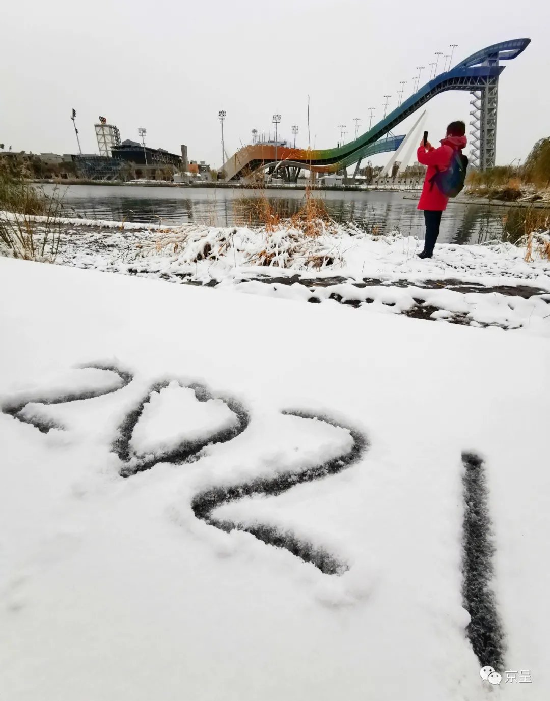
Is the blue backpack near (451, 176) further back in the scene than the spot at (159, 523)? Reply YES or NO.
=> YES.
How much distance separates the camera from the person taking photo near (440, 180)? Reply in plain English.
=> From the lens, the person taking photo near (440, 180) is about 4.20 m away.
Estimate the true distance between the spot at (378, 429) and the blue backpack near (451, 176). Reply in plain English.
=> Straight-line distance, the spot at (378, 429) to the blue backpack near (451, 176): 3.91 m.
